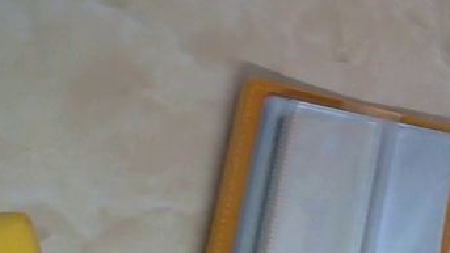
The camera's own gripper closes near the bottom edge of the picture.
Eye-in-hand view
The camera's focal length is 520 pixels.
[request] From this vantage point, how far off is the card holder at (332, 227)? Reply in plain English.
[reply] The depth is 22.9 centimeters.
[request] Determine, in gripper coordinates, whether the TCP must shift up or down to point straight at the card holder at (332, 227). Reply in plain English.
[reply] Move the gripper down.
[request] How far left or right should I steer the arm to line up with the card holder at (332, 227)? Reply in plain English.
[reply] Just about 1.7 centimeters right.
